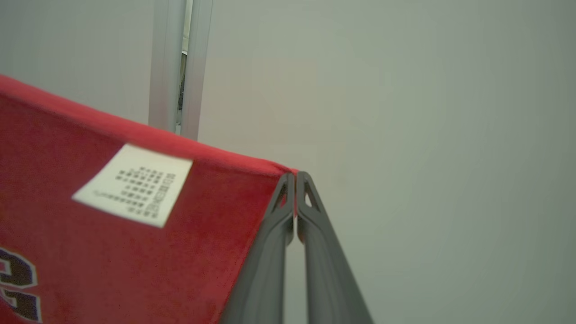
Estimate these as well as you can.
Of pixel (240, 98) and pixel (525, 209), the lower depth value goes to pixel (240, 98).
Of pixel (190, 41) and pixel (413, 181), the one with the larger depth is pixel (413, 181).
The scene depth at pixel (54, 71) is 33.4 centimetres.
